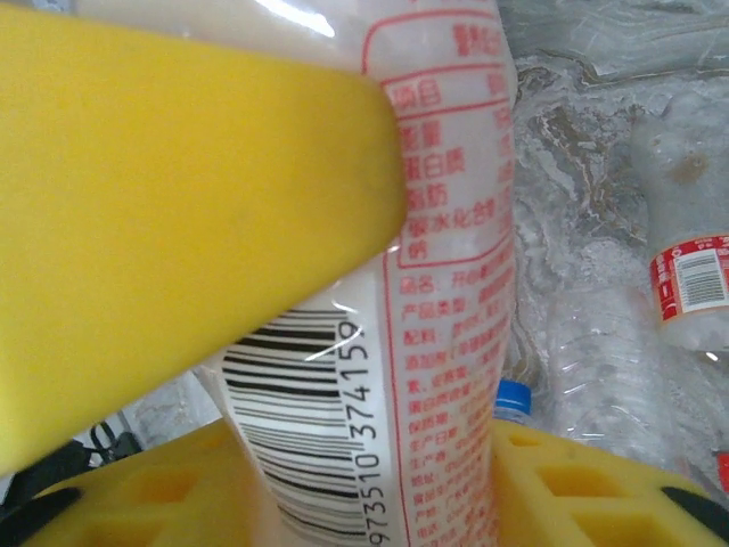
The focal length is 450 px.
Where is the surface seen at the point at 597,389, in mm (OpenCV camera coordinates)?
(154, 76, 293)

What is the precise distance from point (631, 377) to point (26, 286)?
327mm

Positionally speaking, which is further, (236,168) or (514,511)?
(514,511)

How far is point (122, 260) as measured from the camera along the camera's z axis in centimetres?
3.3

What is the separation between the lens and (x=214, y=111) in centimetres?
3.5

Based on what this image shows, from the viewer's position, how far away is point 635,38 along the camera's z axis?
0.411 metres

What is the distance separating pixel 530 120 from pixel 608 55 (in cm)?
9.1

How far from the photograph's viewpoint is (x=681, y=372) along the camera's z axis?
0.888 feet

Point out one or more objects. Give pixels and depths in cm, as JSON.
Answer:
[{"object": "blue cap", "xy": [515, 396], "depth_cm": 28.2}]

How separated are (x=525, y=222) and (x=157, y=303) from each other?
0.386 meters

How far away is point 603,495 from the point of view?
6.8 cm

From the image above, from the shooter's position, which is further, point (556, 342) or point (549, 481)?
point (556, 342)

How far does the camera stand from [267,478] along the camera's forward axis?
64mm

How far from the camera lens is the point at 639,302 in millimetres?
303

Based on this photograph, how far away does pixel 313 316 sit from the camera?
51 mm

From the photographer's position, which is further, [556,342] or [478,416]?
[556,342]

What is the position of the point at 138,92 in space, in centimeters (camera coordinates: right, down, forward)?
(-1.6, -1.3, 3.2)

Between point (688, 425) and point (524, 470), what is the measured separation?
256 mm
